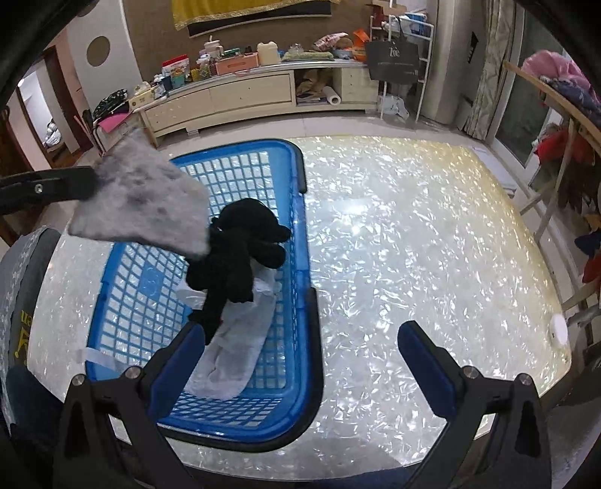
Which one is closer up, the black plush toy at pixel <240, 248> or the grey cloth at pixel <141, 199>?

grey cloth

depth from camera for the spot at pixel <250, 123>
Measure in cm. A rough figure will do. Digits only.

141

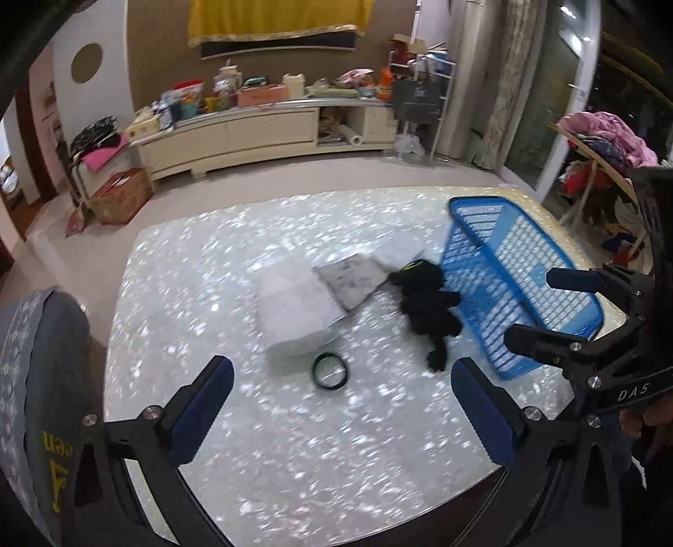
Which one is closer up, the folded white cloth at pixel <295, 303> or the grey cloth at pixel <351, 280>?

folded white cloth

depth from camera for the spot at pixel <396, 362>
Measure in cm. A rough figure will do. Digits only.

31

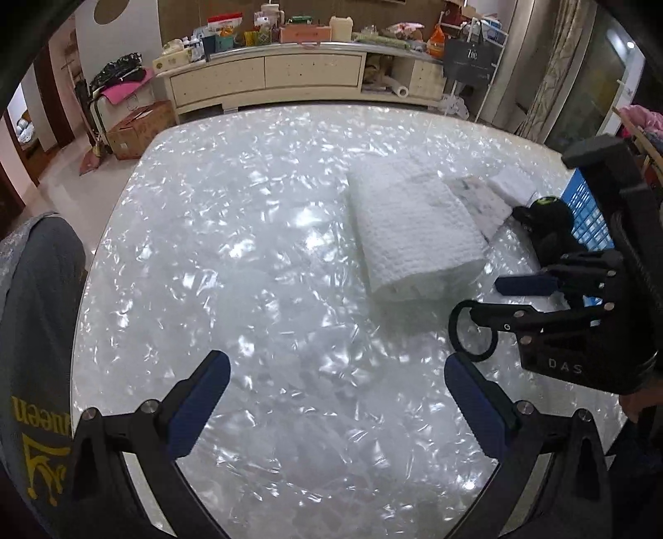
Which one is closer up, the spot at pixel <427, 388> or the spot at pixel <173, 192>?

spot at pixel <427, 388>

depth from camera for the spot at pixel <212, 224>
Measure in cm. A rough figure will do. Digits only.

20

